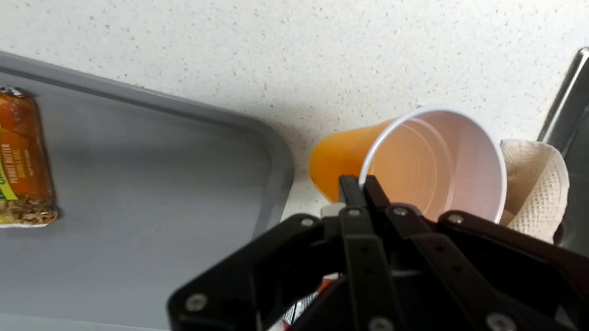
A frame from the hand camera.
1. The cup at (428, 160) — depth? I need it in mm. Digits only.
211
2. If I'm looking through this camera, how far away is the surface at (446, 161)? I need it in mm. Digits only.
200
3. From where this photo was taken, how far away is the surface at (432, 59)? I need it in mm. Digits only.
312
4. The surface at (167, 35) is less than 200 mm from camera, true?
no
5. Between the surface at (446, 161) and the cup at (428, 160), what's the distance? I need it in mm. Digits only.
13
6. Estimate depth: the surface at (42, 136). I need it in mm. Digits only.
293
